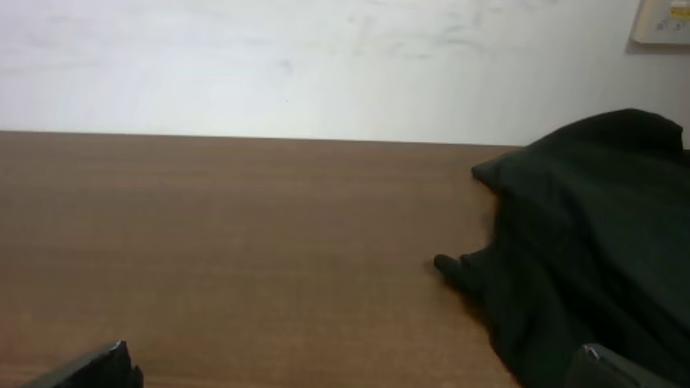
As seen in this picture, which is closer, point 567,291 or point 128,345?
point 128,345

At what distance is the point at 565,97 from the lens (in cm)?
58.9

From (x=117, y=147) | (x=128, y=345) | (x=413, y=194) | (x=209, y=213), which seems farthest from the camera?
(x=117, y=147)

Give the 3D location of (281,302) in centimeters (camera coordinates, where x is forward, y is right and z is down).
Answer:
(35.5, -4.8, 8.2)

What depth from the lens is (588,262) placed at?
37.3 cm

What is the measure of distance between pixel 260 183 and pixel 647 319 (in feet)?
1.24

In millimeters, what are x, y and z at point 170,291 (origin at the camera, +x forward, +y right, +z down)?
(364, -136, 76)

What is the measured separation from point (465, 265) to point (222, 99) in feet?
1.25

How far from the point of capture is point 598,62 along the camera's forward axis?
0.56 metres

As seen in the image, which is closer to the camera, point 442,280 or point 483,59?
point 442,280

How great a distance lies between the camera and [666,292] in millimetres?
332

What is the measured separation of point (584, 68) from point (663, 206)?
21.7 cm

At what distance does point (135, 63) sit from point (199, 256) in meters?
0.31

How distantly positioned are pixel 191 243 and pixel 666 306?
37.7cm

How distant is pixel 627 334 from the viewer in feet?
0.99

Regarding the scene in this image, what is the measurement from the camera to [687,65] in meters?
0.56

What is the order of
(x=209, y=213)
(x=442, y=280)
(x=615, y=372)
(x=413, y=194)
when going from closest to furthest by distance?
(x=615, y=372)
(x=442, y=280)
(x=209, y=213)
(x=413, y=194)

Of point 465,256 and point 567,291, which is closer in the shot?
point 567,291

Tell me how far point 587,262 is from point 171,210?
0.38 metres

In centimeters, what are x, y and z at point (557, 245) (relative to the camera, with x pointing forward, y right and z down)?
(38.8, 17.8, 4.3)

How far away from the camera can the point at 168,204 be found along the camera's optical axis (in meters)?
0.48

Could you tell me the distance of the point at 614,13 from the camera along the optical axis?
535 mm

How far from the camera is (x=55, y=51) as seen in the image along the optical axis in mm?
576
